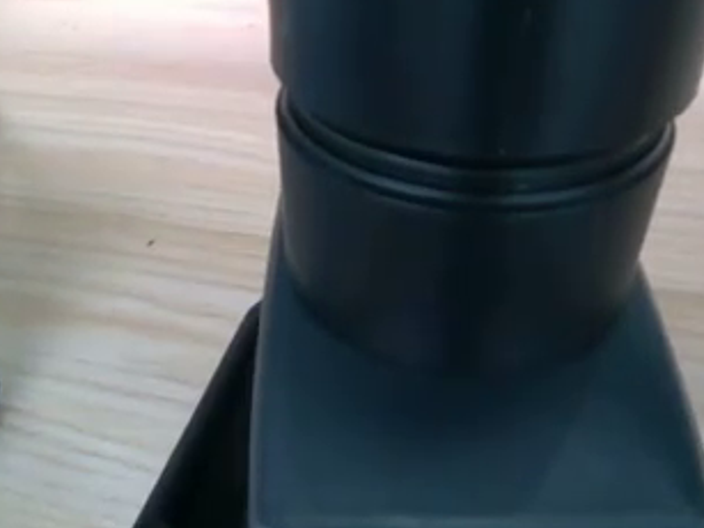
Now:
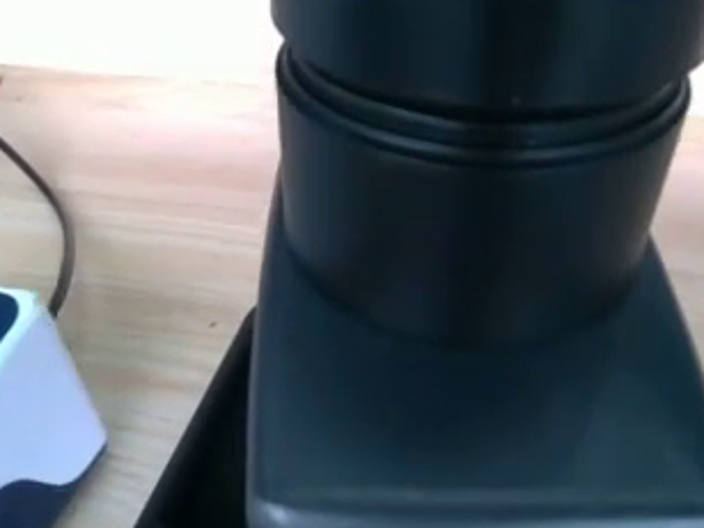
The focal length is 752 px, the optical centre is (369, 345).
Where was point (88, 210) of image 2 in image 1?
[7, 109]
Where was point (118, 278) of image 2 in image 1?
[37, 189]
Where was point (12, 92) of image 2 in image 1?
out of view
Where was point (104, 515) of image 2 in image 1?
out of view
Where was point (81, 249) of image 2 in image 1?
out of view
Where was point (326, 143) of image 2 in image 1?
on the gripper
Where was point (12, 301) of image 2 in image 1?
out of view
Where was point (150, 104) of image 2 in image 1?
out of view
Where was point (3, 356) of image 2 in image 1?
out of view
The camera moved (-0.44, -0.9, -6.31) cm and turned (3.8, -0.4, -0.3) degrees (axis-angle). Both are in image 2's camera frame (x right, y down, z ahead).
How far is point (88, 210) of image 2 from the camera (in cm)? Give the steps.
In image 1: (7, 109)
Lens distortion: small
Without the rotation = (7, 109) rotated by (-3.8, 0.4, 0.3) degrees = (21, 162)
Parallax in x = 21 - 88 = -67 px
Pixels from centre = 21 - 369 = -348 px
Depth = (focal length * move right - pixels from centre * move ahead) / parallax = (752 * (-0.44) - (-348) * (-6.31)) / (-67) = (-330.88 - 2195.88) / (-67) = -2526.76 / (-67) = 37.7 cm
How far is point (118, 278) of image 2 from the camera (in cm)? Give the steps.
In image 1: (37, 189)
Lens distortion: small
Without the rotation = (37, 189) rotated by (-3.8, 0.4, 0.3) degrees = (48, 239)
Parallax in x = 48 - 118 = -70 px
Pixels from centre = 48 - 369 = -321 px
Depth = (focal length * move right - pixels from centre * move ahead) / parallax = (752 * (-0.44) - (-321) * (-6.31)) / (-70) = (-330.88 - 2025.51) / (-70) = -2356.39 / (-70) = 33.7 cm
